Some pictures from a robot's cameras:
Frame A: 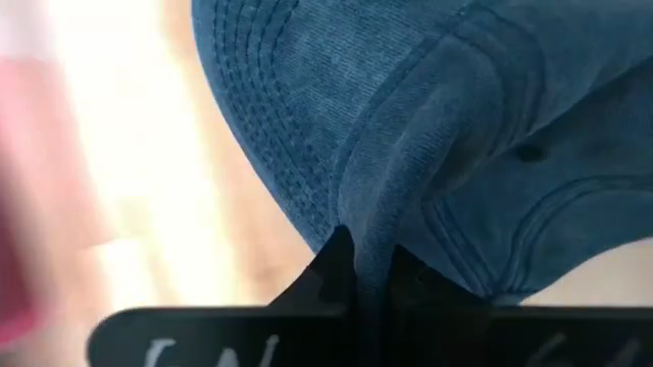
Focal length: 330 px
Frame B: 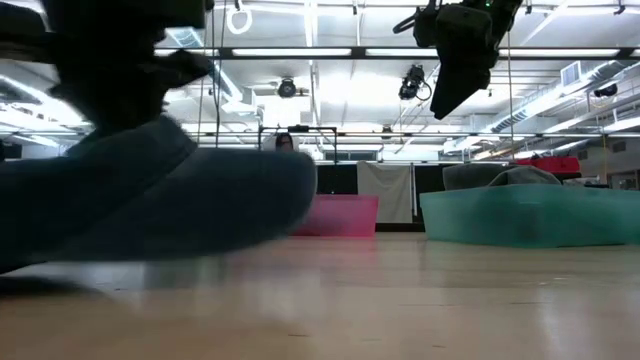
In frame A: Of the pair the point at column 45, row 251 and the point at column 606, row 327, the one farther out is the point at column 45, row 251.
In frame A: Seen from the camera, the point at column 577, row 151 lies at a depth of 14.3 centimeters.
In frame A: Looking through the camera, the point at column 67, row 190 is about 25.1 centimeters away.
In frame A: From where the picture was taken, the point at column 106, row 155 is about 23.6 centimeters away.
